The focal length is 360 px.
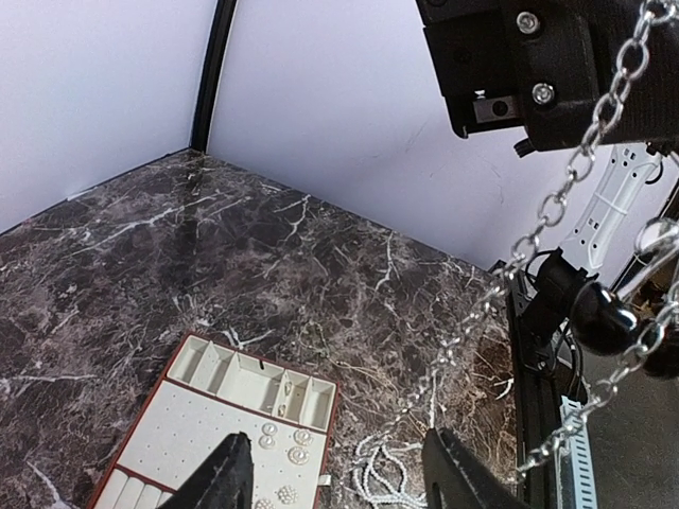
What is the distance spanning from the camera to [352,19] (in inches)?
23.06

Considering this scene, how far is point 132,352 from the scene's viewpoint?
311 millimetres

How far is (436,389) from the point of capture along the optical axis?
1.259ft

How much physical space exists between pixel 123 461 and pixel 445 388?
13.28 inches

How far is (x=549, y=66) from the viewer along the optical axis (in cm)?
7.9

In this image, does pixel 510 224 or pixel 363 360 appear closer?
pixel 363 360

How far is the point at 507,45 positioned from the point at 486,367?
1.409 ft

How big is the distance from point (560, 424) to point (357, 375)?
0.935 ft

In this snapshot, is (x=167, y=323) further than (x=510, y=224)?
No

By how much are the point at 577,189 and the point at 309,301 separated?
55.3 centimetres

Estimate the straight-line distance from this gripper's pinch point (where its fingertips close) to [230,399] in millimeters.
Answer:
223

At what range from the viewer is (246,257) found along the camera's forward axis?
0.488 m

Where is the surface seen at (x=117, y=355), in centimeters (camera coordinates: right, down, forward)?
(-20.6, 9.7, 30.1)

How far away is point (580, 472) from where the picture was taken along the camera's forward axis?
1.022ft

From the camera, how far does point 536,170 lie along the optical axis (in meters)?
0.600

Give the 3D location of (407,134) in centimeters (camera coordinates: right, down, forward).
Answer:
(14.7, -23.1, 65.7)

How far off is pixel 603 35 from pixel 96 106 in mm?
638

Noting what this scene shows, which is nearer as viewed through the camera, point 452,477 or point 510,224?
point 452,477

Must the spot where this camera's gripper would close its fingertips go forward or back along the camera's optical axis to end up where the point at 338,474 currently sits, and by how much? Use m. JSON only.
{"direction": "forward", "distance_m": 0.183}

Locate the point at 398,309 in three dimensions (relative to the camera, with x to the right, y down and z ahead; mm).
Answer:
(92, 73, 489)

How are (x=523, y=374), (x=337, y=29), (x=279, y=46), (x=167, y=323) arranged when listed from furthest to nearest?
(x=279, y=46)
(x=337, y=29)
(x=523, y=374)
(x=167, y=323)

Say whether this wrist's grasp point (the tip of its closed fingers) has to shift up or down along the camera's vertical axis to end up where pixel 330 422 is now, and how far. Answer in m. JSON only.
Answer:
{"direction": "down", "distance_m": 0.092}

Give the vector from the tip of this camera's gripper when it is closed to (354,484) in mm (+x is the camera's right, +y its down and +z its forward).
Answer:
(18, 141, 177)

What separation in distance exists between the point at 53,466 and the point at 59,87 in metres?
0.487

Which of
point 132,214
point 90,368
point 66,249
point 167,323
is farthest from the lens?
point 132,214

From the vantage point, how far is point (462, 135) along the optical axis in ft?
0.415

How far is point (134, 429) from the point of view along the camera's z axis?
23.2 cm
